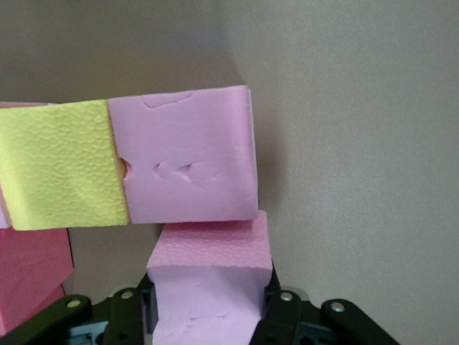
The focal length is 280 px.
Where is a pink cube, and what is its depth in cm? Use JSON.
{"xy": [209, 288], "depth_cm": 12.2}
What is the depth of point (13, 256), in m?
0.155
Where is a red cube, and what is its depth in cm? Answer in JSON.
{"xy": [32, 269], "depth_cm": 16.9}
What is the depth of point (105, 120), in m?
0.121
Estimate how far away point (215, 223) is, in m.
0.151
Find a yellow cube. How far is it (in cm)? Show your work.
Location: (61, 167)
Edges: (56, 104), (66, 226)
Size in pixels = sqrt((66 - 56)**2 + (226 - 104)**2) = 122 px
Real size ~ 5.8 cm
Depth = focal length * real size / size in pixels = 280 * 5.8 / 122 = 13.3 cm
